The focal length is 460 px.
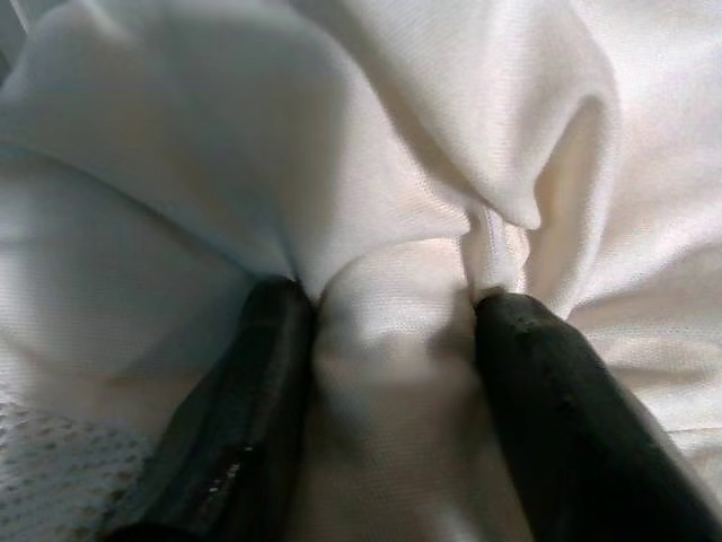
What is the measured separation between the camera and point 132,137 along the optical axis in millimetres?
80

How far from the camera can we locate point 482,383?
0.086 m

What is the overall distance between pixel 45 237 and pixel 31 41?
0.109 feet

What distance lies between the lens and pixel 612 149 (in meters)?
0.079

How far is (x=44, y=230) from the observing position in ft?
0.274

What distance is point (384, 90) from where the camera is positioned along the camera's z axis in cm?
6.8

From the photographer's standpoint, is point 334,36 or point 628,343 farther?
point 628,343

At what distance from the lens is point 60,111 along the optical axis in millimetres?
78

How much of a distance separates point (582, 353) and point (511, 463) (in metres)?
0.022

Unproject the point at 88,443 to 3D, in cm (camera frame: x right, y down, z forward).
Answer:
(-4.7, 3.1, 7.9)

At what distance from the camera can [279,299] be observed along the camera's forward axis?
0.083 meters

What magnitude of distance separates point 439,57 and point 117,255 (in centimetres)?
6.7

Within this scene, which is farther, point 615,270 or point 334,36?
point 615,270

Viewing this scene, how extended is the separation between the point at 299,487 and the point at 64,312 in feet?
0.174

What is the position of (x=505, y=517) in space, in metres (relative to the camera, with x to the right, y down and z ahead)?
(0.024, 0.041, 0.074)

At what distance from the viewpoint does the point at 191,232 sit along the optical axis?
0.087 meters

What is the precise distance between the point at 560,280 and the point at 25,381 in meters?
0.103

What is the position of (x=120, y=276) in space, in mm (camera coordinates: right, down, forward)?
(-46, 2, 86)

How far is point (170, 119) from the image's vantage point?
0.079 m

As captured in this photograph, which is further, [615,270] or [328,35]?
[615,270]
